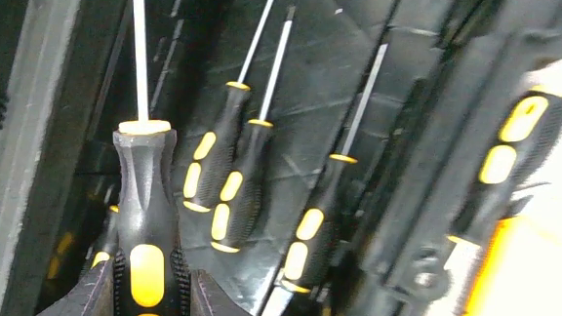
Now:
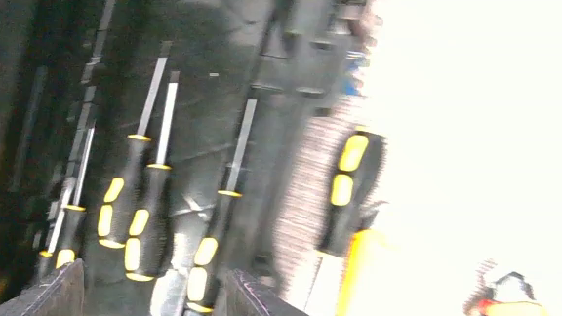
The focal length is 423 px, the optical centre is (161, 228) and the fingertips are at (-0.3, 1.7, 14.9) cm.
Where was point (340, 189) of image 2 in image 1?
[495, 164]
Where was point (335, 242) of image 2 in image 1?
[475, 226]
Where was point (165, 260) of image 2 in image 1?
[257, 231]
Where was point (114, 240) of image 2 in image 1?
[199, 203]
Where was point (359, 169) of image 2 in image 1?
[528, 140]
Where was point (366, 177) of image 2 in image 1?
[536, 152]
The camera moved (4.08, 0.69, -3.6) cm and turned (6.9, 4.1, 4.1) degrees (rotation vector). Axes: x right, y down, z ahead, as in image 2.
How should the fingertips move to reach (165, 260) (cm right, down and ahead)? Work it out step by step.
Match in image 1: (257, 231)
Lens distortion: small
Without the rotation = (257, 231) rotated by (-6.9, -4.1, -4.1) degrees = (228, 276)
Shift in x = 228 − 165 = 63 px
Pixels from centre = 228 − 161 = 67 px
Depth = (focal length × move right − pixels from centre × move ahead) ÷ shift = (423 × 4.08 − 67 × (-3.6)) ÷ 63 = (1725.84 − (-241.2)) ÷ 63 = 1967.04 ÷ 63 = 31.2 cm
Right of the camera = (x − centre x) × depth ÷ focal length = (165 − 161) × 31.2 ÷ 423 = 0.3 cm
Down from the camera = (y − centre y) × depth ÷ focal length = (260 − 228) × 31.2 ÷ 423 = 2.4 cm
Offset = (right, down, depth) − fingertips = (0.3, 2.4, 31.2) − (-0.3, 1.7, 14.9) = (0.6, 0.7, 16.3) cm
Between the fingers? no
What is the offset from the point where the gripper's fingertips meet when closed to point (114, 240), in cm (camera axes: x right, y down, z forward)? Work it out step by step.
Match in image 1: (199, 203)
Lens distortion: small
Without the rotation = (199, 203) rotated by (-6.9, -4.1, -4.1) degrees = (169, 252)
Shift in x = 169 − 114 = 55 px
Pixels from centre = 169 − 161 = 8 px
Depth = (focal length × move right − pixels from centre × move ahead) ÷ shift = (423 × 4.08 − 8 × (-3.6)) ÷ 55 = (1725.84 − (-28.8)) ÷ 55 = 1754.64 ÷ 55 = 31.9 cm
Right of the camera = (x − centre x) × depth ÷ focal length = (114 − 161) × 31.9 ÷ 423 = -3.5 cm
Down from the camera = (y − centre y) × depth ÷ focal length = (240 − 228) × 31.9 ÷ 423 = 0.9 cm
Offset = (right, down, depth) − fingertips = (-3.5, 0.9, 31.9) − (-0.3, 1.7, 14.9) = (-3.2, -0.8, 17.0) cm
Between the fingers? no
